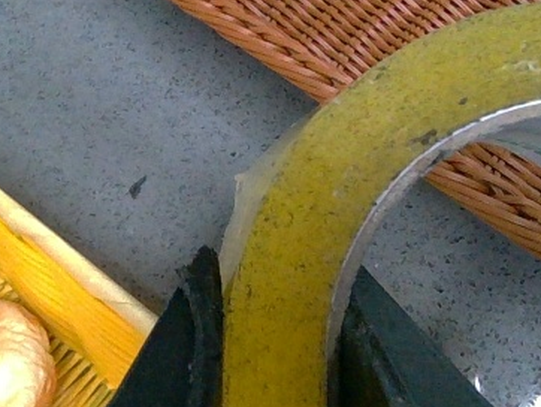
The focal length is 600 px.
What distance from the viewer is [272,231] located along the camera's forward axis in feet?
0.272

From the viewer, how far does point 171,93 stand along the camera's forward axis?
0.312 meters

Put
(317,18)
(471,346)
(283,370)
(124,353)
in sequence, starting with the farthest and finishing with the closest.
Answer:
(317,18), (471,346), (124,353), (283,370)

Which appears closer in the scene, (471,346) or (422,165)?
(422,165)

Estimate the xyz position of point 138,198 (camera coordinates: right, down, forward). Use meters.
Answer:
(-0.066, -0.003, 0.295)

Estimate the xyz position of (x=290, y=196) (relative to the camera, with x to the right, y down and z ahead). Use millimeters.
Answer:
(3, -1, 83)

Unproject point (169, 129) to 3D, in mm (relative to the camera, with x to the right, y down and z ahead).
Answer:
(-52, -38, 305)

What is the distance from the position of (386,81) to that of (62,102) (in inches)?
10.68

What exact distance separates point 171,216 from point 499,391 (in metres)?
0.160

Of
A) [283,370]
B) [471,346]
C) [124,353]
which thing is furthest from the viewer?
[471,346]

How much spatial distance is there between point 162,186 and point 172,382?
0.761ft

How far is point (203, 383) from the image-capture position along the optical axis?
0.230 feet

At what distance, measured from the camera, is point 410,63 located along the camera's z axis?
8.5cm

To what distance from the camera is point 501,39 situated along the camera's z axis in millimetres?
87

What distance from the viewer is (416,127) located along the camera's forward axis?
85 mm

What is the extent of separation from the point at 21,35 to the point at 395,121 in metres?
0.316

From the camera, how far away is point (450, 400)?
0.230 ft

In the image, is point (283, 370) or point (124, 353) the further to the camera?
point (124, 353)

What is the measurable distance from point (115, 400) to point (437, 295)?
21.9cm

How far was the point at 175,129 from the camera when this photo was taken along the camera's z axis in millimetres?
305

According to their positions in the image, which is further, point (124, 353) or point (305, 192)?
point (124, 353)

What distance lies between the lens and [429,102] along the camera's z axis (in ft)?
0.280

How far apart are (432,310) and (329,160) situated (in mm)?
198
